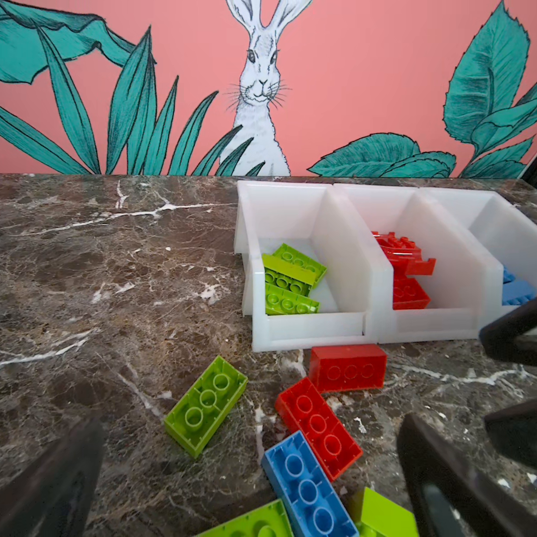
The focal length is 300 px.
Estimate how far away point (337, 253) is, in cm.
34.2
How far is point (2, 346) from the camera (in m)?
0.267
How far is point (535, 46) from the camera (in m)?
0.527
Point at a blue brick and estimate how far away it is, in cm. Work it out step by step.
Location: (319, 517)
Edge pixels: (286, 507), (329, 482)
Size in pixels = √((329 - 286)² + (507 - 482)²) = 50 px
Real size ≈ 3.4 cm
Depth = focal length × real size / size in pixels = 300 × 3.4 / 50 = 20.4 cm
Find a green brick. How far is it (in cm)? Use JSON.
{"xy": [194, 420], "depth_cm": 22.9}
